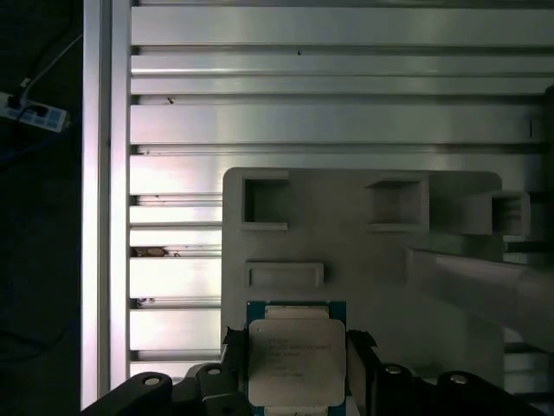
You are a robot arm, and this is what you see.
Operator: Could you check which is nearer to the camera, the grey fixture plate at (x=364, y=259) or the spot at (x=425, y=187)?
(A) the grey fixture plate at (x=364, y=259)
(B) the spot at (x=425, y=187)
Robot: (B)
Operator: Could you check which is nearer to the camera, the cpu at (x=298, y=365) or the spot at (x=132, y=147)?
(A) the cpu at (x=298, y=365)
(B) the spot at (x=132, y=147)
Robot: (A)
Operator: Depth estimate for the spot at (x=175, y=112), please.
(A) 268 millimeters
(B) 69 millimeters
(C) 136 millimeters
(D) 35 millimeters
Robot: (A)
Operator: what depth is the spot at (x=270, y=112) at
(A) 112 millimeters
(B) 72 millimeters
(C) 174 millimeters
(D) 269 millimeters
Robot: (D)
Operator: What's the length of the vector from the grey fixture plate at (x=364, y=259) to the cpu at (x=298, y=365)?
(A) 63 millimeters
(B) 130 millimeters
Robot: (B)
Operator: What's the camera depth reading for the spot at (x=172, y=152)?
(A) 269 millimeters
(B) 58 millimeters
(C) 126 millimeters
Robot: (A)
